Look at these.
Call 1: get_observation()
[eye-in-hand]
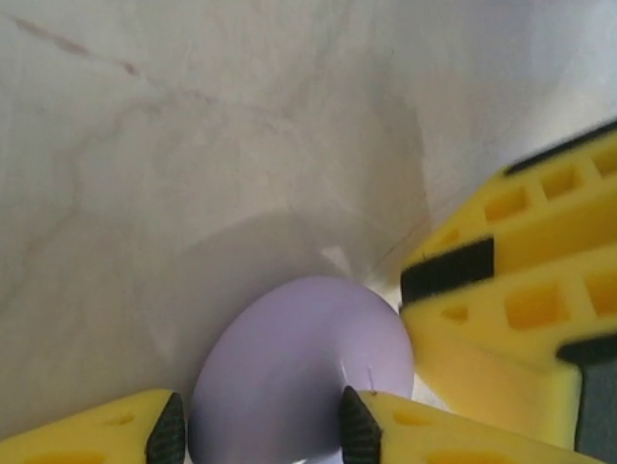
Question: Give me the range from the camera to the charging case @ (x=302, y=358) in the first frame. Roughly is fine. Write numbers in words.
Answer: nine centimetres

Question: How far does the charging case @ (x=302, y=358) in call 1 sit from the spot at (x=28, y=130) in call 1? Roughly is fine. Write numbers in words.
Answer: six centimetres

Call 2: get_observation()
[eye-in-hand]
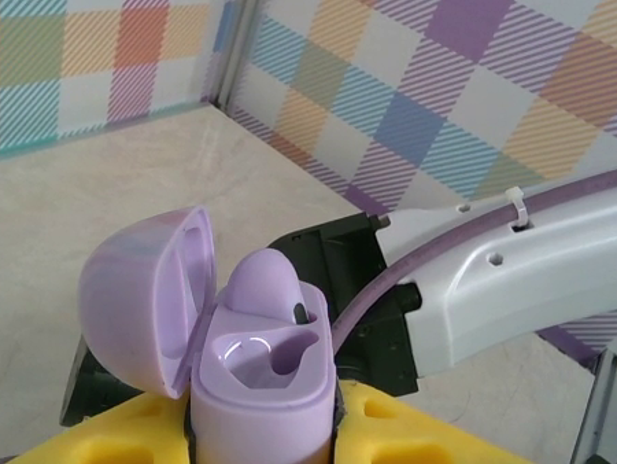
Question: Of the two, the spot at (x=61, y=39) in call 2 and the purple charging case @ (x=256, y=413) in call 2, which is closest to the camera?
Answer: the purple charging case @ (x=256, y=413) in call 2

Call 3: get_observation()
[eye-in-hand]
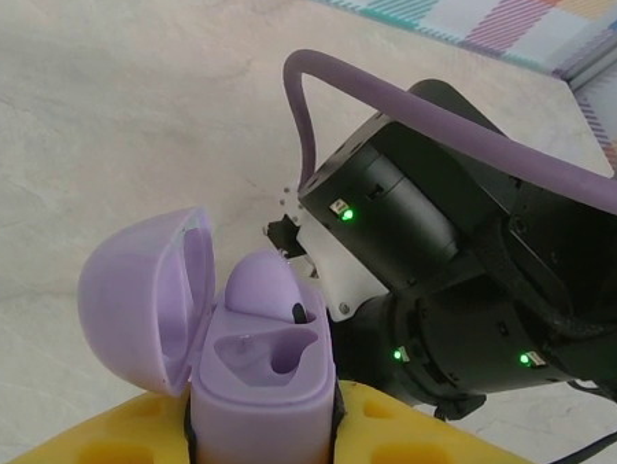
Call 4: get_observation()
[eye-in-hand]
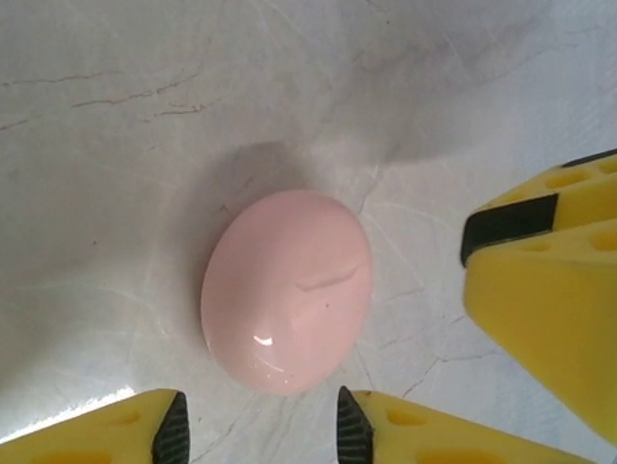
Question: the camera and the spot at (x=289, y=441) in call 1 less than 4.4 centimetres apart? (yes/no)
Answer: no

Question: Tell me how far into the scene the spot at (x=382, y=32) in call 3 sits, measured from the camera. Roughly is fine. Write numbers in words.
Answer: sixty-five centimetres

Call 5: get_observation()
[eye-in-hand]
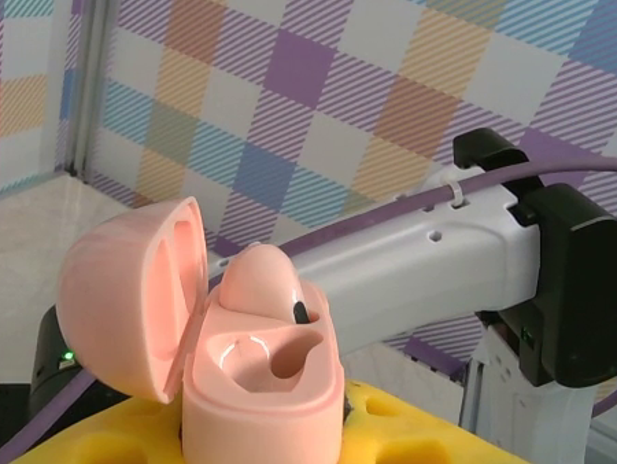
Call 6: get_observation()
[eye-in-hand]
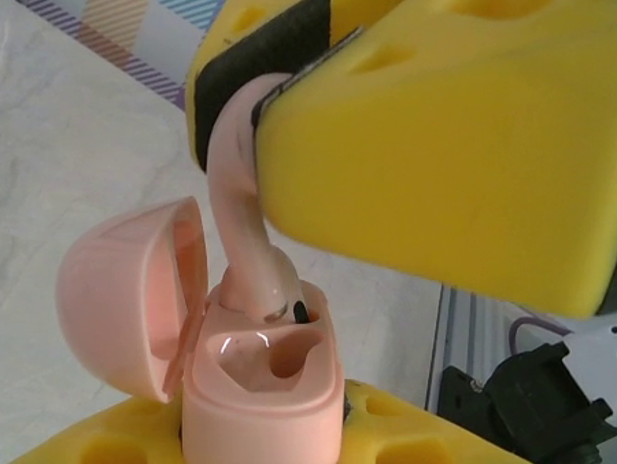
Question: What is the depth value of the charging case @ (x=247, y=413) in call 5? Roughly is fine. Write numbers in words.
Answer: six centimetres

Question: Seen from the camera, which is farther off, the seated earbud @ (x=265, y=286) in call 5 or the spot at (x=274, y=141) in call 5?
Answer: the spot at (x=274, y=141) in call 5

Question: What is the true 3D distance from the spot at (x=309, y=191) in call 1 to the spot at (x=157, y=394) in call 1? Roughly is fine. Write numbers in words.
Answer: five centimetres

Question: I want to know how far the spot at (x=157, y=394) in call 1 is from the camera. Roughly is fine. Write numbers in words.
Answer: nine centimetres

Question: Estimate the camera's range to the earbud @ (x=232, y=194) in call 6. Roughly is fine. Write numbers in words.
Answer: six centimetres

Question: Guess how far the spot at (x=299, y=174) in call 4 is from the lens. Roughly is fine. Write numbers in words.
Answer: fourteen centimetres

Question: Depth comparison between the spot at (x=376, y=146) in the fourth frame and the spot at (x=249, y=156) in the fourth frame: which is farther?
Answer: the spot at (x=376, y=146) in the fourth frame

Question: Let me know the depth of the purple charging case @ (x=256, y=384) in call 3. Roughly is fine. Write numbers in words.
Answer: seven centimetres

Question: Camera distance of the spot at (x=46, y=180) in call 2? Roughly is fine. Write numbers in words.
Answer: sixty-three centimetres

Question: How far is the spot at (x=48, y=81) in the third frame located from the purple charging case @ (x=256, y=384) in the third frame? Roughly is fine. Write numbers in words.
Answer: thirty-seven centimetres

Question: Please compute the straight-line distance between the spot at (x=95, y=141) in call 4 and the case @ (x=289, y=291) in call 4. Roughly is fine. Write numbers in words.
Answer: five centimetres

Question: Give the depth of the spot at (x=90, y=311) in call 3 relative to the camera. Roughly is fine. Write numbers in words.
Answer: seven centimetres

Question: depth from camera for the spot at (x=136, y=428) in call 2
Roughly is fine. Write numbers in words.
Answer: seven centimetres

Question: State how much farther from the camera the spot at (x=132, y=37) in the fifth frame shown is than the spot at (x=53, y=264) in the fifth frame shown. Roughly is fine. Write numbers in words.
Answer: fourteen centimetres

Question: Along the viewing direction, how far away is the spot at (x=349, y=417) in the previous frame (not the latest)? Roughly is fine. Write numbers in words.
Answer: eight centimetres

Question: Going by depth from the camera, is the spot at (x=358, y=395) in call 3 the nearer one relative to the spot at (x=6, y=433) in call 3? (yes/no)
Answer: yes

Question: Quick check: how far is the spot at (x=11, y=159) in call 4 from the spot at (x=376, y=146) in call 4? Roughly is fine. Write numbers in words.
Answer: eleven centimetres

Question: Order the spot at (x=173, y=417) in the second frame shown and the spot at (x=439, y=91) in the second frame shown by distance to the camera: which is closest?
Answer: the spot at (x=173, y=417) in the second frame shown

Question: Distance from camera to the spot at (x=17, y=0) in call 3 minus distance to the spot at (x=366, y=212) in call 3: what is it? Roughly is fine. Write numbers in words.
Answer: nineteen centimetres

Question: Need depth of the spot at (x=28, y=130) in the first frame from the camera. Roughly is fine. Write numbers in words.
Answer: seven centimetres

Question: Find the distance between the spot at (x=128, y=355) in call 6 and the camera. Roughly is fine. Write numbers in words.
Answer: six centimetres

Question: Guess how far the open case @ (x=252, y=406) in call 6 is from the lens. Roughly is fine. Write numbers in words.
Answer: six centimetres

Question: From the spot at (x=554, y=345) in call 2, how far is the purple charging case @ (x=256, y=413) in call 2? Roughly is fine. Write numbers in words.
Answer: eighty-five centimetres

